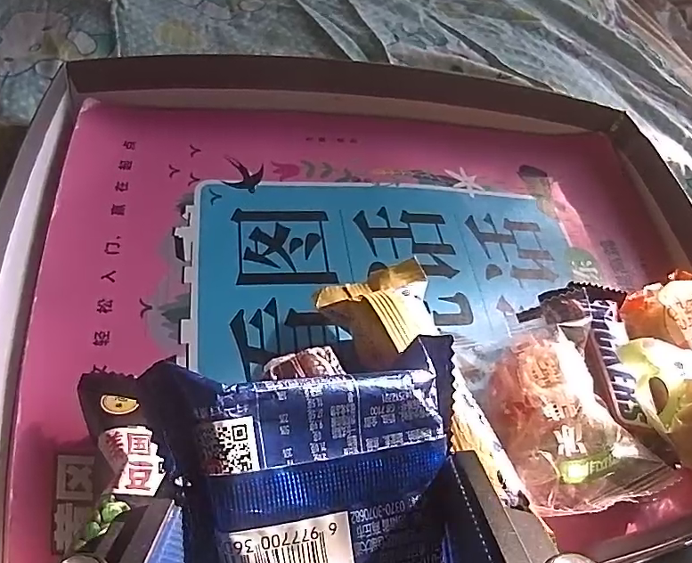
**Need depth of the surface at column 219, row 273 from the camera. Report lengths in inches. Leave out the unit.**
7.7

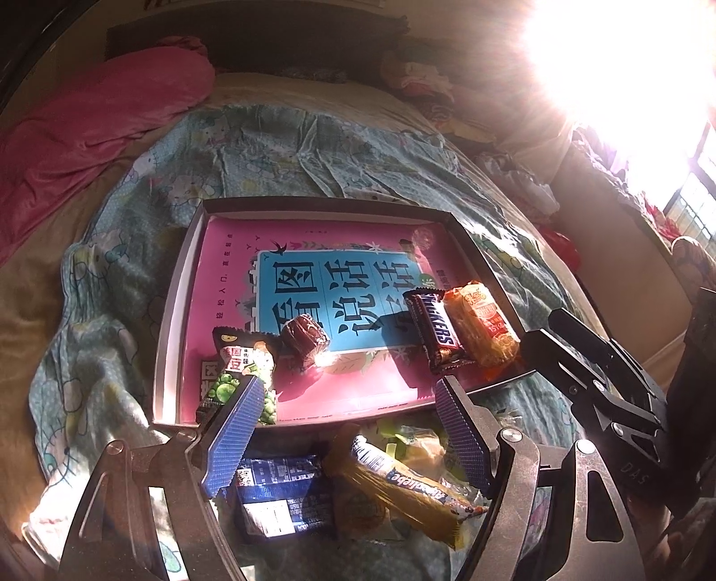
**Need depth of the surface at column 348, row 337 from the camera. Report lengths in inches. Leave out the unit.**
8.7

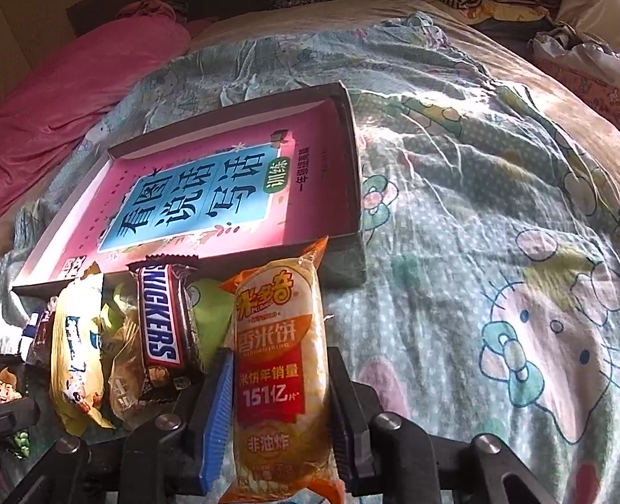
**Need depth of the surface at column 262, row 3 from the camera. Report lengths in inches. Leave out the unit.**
61.4

